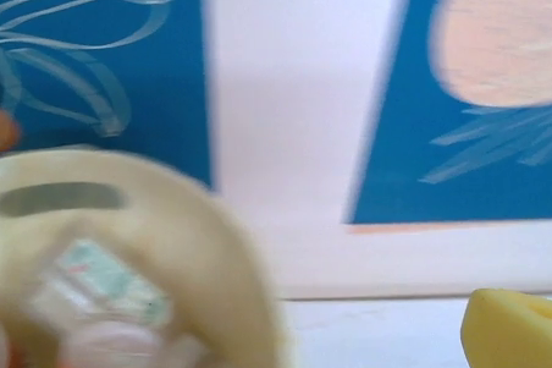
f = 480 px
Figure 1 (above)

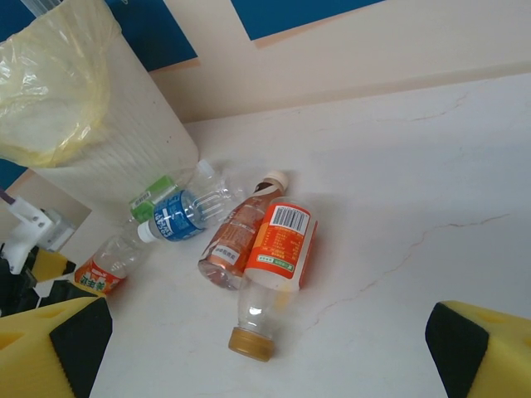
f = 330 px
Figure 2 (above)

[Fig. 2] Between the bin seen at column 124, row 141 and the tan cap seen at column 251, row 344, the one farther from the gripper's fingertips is the bin.
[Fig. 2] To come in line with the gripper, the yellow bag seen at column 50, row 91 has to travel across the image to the right.
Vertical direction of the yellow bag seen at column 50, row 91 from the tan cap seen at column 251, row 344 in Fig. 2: up
